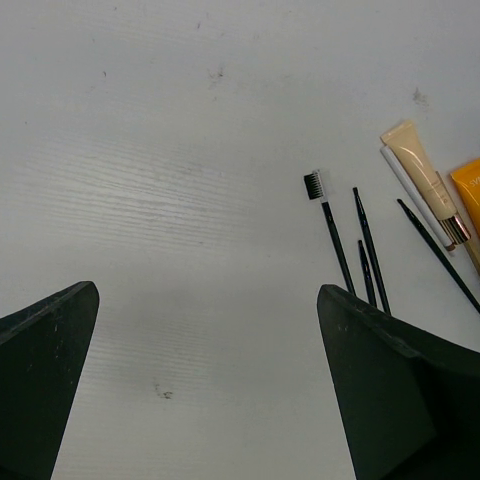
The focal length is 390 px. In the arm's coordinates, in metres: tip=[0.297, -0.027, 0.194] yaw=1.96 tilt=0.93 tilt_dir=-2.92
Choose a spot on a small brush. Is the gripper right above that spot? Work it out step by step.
Small brush: at (316, 190)
Going straight down, the gripper lands at: (169, 272)
Gap right in the image ≈ 0.127 m
Gap up in the image ≈ 0.073 m
Image right, in the arm's axes = (cos(yaw), sin(yaw)) = (cos(1.96), sin(1.96)) = (-0.379, 0.925)
Image up, in the arm's axes = (-sin(yaw), cos(yaw)) = (-0.925, -0.379)
Move = gap right · image right + gap up · image up = 0.127 · (-0.379, 0.925) + 0.073 · (-0.925, -0.379) = (-0.116, 0.090) m
New position = tip + move = (0.297, -0.027) + (-0.116, 0.090) = (0.181, 0.063) m
Distance to move = √((-0.116)² + 0.090²) = 0.147 m
Lined up (within 0.02 m)? 0.147 ≥ 0.02, so no
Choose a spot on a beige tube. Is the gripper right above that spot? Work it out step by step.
Beige tube: at (402, 139)
Going straight down, the gripper lands at: (169, 272)
Gap right in the image ≈ 0.210 m
Gap up in the image ≈ 0.122 m
Image right, in the arm's axes = (cos(yaw), sin(yaw)) = (cos(1.96), sin(1.96)) = (-0.379, 0.925)
Image up, in the arm's axes = (-sin(yaw), cos(yaw)) = (-0.925, -0.379)
Move = gap right · image right + gap up · image up = 0.210 · (-0.379, 0.925) + 0.122 · (-0.925, -0.379) = (-0.192, 0.148) m
New position = tip + move = (0.297, -0.027) + (-0.192, 0.148) = (0.105, 0.121) m
Distance to move = √((-0.192)² + 0.148²) = 0.242 m
Lined up (within 0.02 m)? 0.242 ≥ 0.02, so no
